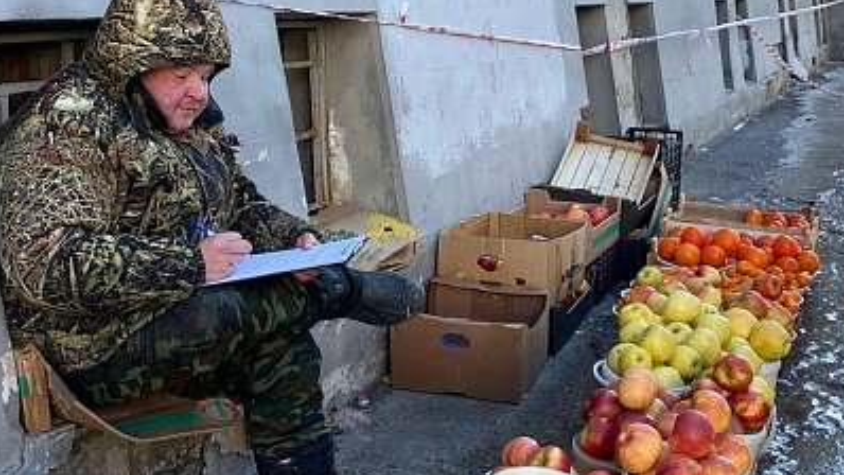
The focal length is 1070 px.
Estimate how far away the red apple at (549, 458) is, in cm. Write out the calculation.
Edges: (532, 459), (572, 468)
Real span ≈ 13.5 cm
Span in pixels = sqrt((572 - 532)^2 + (468 - 459)^2) = 41 px
Distance from the camera = focal length * real span / span in pixels = 1070 * 13.5 / 41 = 352.3 cm
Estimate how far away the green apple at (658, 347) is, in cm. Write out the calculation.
Edges: (655, 324), (655, 366)
Real span ≈ 17.2 cm
Span in pixels = 366 - 324 = 42 px
Distance from the camera = focal length * real span / span in pixels = 1070 * 17.2 / 42 = 438.2 cm
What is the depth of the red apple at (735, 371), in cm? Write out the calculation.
Edges: (711, 374), (754, 374)
Real span ≈ 17.0 cm
Span in pixels = 754 - 711 = 43 px
Distance from the camera = focal length * real span / span in pixels = 1070 * 17.0 / 43 = 423.0 cm
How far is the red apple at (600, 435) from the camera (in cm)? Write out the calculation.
Edges: (598, 416), (598, 460)
Real span ≈ 15.8 cm
Span in pixels = 460 - 416 = 44 px
Distance from the camera = focal length * real span / span in pixels = 1070 * 15.8 / 44 = 384.2 cm
